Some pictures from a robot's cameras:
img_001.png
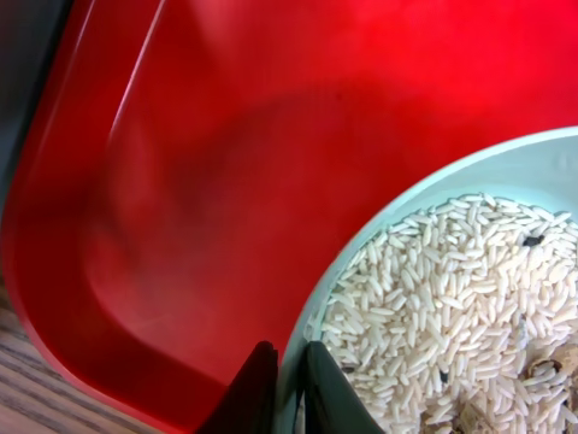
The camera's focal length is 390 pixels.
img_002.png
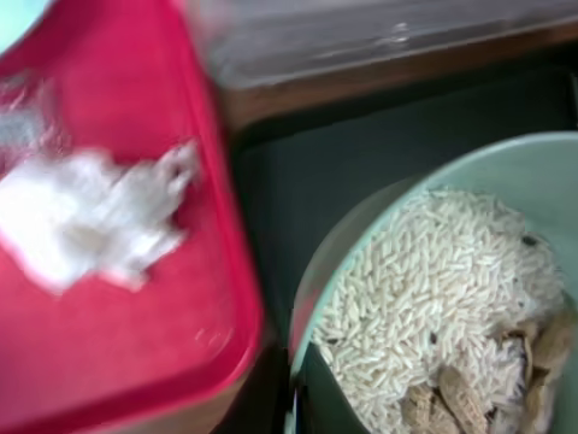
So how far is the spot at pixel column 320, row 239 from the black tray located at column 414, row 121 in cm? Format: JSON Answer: {"result_cm": 9.8}
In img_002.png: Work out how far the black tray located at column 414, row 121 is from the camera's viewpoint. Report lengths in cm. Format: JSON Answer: {"result_cm": 25.2}
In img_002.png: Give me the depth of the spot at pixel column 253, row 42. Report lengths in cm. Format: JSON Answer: {"result_cm": 22.1}
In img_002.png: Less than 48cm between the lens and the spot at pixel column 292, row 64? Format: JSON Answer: {"result": true}
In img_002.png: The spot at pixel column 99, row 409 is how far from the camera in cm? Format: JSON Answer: {"result_cm": 22.7}
